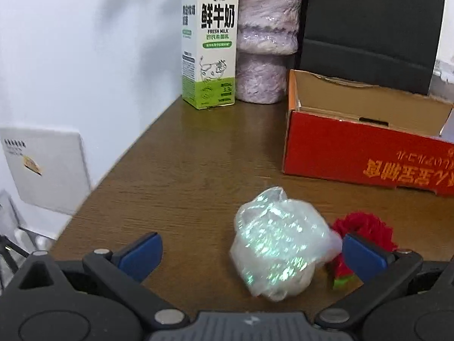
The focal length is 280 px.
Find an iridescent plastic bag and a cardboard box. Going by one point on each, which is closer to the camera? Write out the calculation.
Iridescent plastic bag: at (282, 237), depth ≈ 14.6 cm
Cardboard box: at (349, 132), depth ≈ 26.4 cm
Comparison: 14.6 < 26.4
Answer: iridescent plastic bag
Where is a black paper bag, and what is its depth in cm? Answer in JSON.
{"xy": [372, 7], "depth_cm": 40.1}
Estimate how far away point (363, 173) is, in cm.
28.7
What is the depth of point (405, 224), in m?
0.242
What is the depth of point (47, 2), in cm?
50.8
